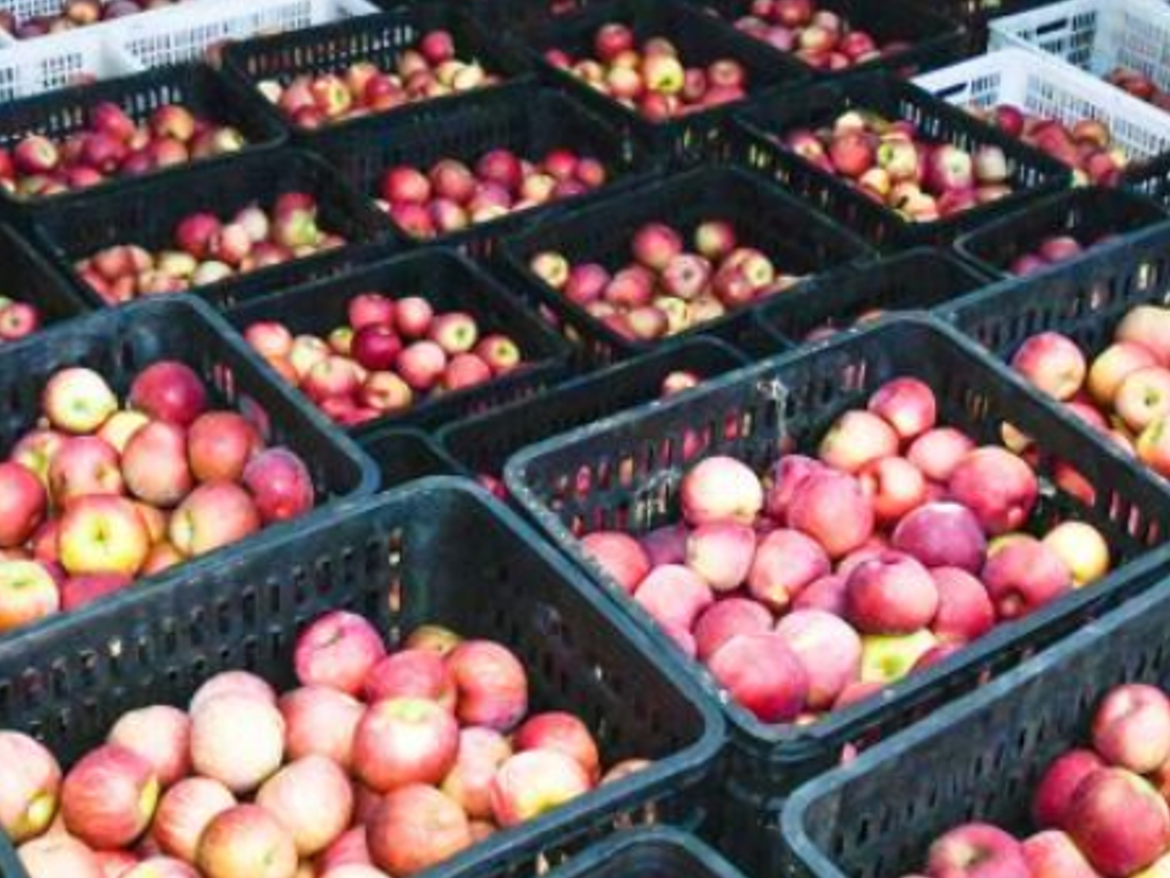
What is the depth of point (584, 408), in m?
2.60
